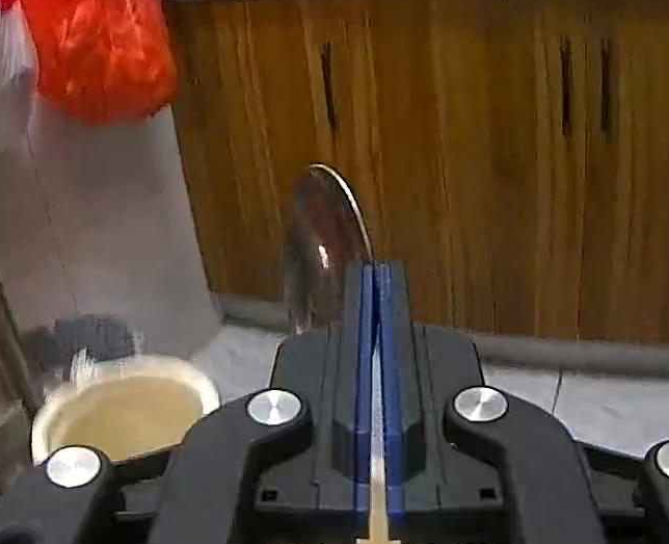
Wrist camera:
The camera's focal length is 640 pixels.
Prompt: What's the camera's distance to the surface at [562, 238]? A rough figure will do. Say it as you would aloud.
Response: forty-one inches

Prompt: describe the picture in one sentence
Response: A black gripper with blue-lined fingers holds a shiny metal spoon in front of wooden cabinets, with a red plastic bag and a pale round bucket-like container on the left.

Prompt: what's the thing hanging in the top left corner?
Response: It's a bright red plastic bag.

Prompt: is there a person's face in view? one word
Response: No

